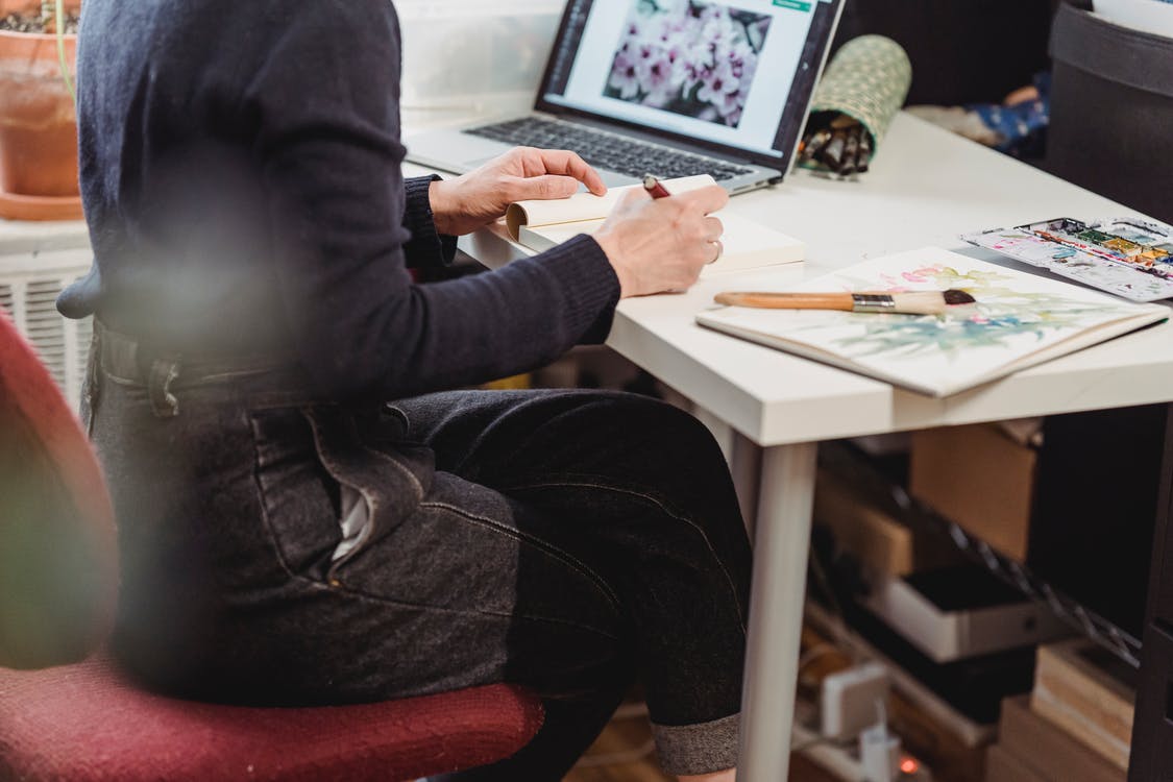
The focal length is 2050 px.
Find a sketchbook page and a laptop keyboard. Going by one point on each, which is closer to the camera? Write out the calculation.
Sketchbook page: pixel (944, 339), depth: about 128.1 cm
Laptop keyboard: pixel (608, 148), depth: about 171.6 cm
Depths: 128.1 < 171.6
Answer: sketchbook page
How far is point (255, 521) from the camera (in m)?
1.274
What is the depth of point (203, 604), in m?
1.287
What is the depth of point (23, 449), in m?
1.189
